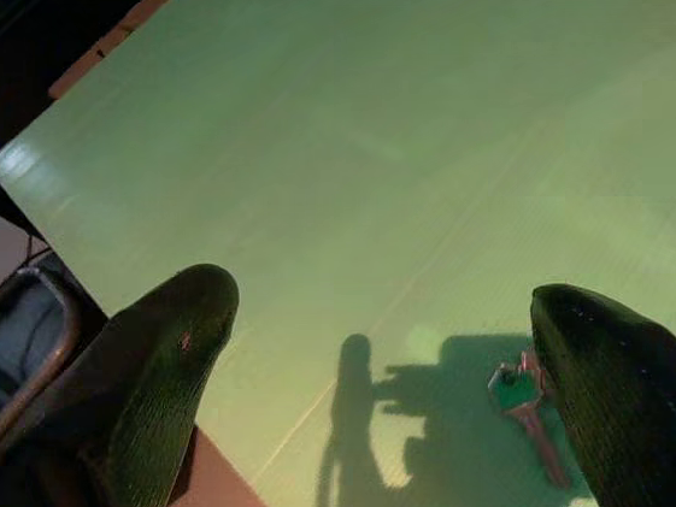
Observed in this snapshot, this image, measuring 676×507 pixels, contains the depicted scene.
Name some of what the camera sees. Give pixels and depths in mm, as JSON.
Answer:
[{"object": "green table", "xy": [346, 123], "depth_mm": 319}, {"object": "key", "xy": [527, 411], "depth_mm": 192}]

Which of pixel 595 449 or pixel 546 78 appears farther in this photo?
pixel 546 78

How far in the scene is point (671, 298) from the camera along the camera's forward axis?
0.650 ft

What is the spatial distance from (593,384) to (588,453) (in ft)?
0.041

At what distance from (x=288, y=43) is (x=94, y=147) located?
183 millimetres

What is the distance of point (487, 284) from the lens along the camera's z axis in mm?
227

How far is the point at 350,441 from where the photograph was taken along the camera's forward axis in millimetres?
212

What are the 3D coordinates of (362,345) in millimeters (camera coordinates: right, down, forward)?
(11, 44, 233)

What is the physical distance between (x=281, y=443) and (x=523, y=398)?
10.8cm

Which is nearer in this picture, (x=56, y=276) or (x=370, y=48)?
(x=370, y=48)

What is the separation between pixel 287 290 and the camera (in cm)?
26.3

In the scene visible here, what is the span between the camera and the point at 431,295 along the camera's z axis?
0.234 meters

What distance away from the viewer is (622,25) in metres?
0.282

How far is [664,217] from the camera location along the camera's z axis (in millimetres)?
216

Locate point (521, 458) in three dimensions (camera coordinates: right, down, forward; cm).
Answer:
(7.0, 7.9, 18.6)

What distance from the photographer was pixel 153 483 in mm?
71

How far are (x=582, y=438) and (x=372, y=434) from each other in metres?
0.139

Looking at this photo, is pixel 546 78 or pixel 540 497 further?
pixel 546 78
